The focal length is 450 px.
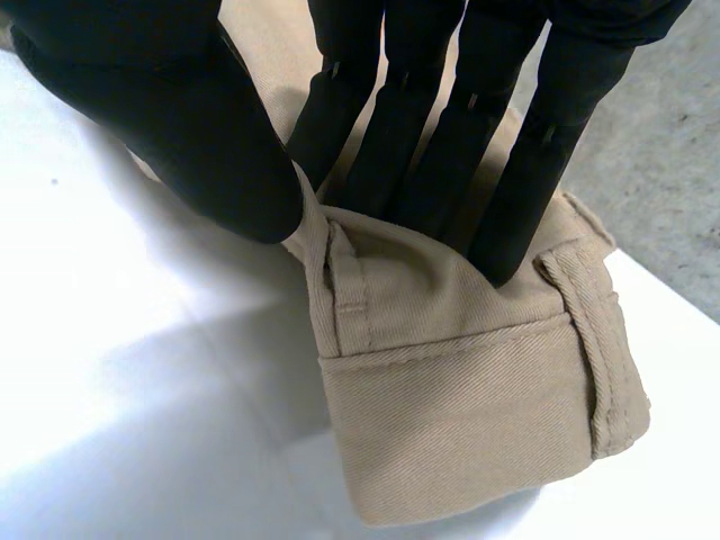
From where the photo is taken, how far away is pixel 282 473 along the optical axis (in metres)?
0.131

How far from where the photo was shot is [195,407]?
135mm

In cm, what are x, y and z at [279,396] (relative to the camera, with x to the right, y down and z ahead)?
(-2.5, 4.3, 14.7)

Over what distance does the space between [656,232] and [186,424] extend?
0.570 metres

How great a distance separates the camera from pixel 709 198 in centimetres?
48.3

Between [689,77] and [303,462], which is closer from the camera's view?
[303,462]

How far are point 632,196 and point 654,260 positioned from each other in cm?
8.1

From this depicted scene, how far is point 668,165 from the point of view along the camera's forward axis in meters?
0.504

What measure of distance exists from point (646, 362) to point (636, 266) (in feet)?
0.841

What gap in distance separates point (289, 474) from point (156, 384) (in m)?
0.049

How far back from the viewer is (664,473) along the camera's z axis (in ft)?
0.688

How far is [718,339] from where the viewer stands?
442 millimetres

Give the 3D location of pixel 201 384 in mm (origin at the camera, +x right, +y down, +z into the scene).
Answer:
(-49, 38, 141)

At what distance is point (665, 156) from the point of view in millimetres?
505

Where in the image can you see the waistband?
(473, 395)

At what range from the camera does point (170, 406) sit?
13.3 centimetres

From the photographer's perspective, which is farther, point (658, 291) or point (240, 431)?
point (658, 291)
